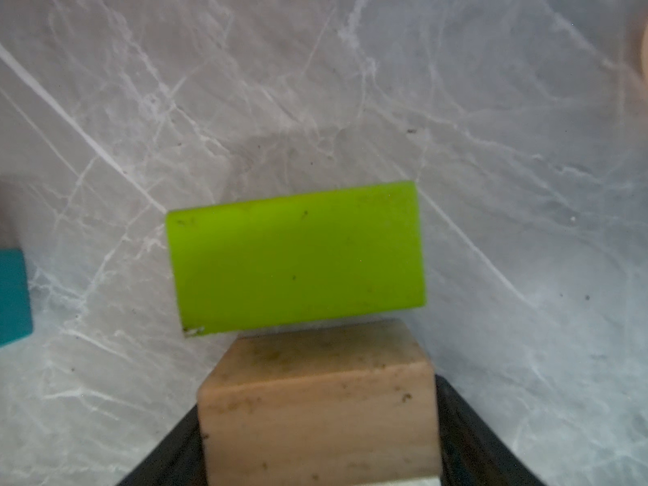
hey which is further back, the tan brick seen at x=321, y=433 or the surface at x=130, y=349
The surface at x=130, y=349
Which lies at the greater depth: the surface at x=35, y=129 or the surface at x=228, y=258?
The surface at x=35, y=129
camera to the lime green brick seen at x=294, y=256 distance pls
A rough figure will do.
Around 6cm
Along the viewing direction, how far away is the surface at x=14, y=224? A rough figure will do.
Around 10cm
